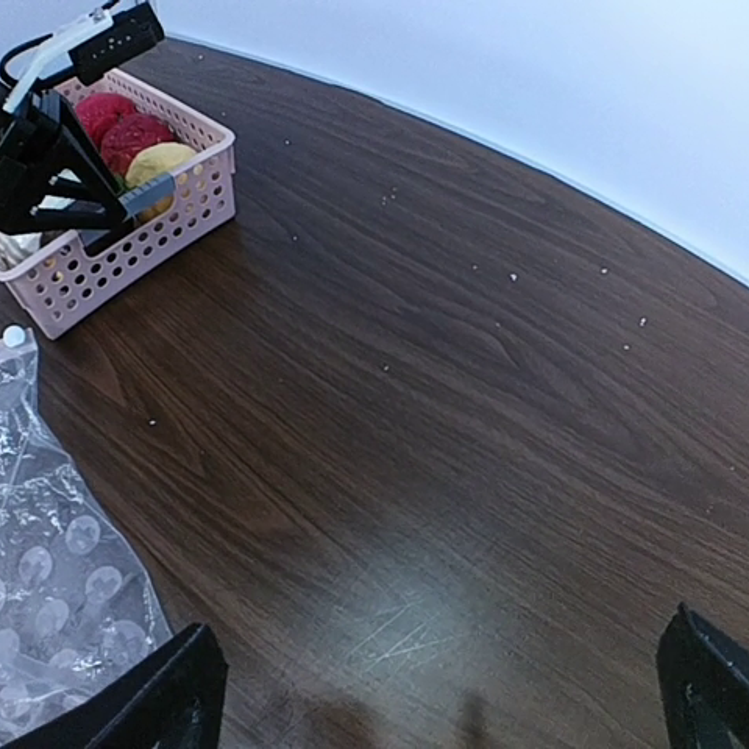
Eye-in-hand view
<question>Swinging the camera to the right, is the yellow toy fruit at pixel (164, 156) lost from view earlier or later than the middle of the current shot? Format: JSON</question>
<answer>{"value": "earlier"}</answer>
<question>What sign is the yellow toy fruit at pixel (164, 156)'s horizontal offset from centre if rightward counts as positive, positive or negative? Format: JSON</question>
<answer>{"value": "negative"}</answer>
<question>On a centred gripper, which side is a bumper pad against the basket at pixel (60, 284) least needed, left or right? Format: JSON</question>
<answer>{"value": "right"}</answer>
